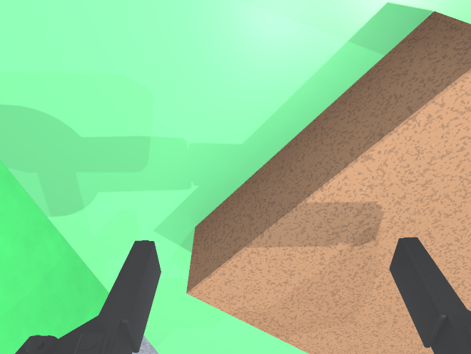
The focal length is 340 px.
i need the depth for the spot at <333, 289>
17.6 cm.

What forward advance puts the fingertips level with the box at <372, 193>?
1.5 cm.

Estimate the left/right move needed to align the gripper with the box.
4.0 cm to the right.

